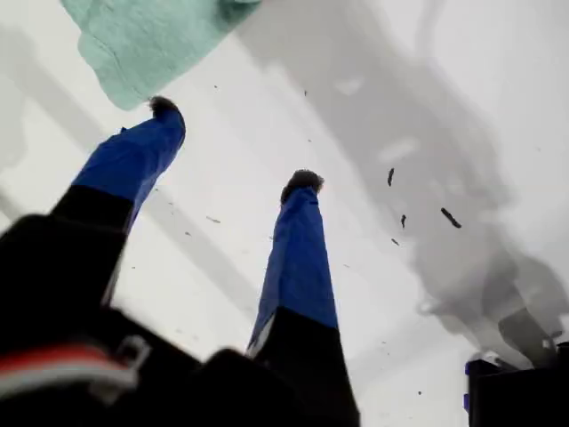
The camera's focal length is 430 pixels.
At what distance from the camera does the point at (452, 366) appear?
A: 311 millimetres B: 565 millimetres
A
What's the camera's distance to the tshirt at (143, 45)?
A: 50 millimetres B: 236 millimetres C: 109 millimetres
B
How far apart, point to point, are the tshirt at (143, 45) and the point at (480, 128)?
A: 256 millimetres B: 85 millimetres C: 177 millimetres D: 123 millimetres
C
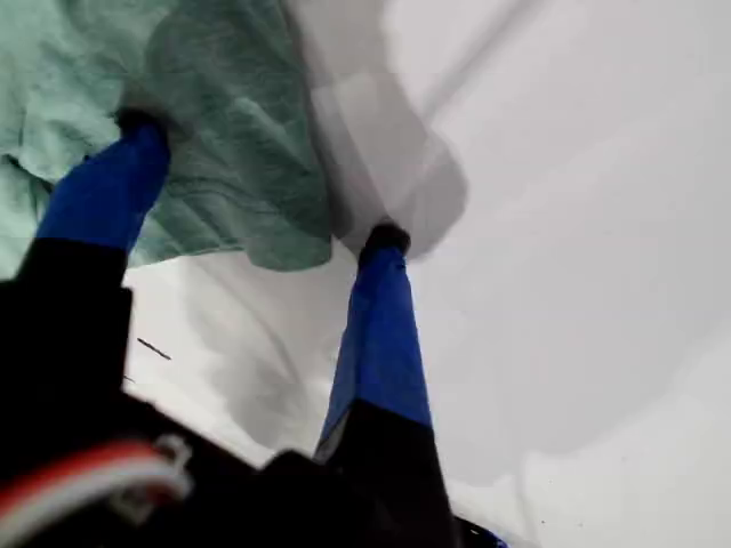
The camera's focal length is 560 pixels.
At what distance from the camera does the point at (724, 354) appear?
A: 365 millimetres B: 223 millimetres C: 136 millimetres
C
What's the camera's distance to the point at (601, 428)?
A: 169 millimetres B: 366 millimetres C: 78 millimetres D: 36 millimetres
A
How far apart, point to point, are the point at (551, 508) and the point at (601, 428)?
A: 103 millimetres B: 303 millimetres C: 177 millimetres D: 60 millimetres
D
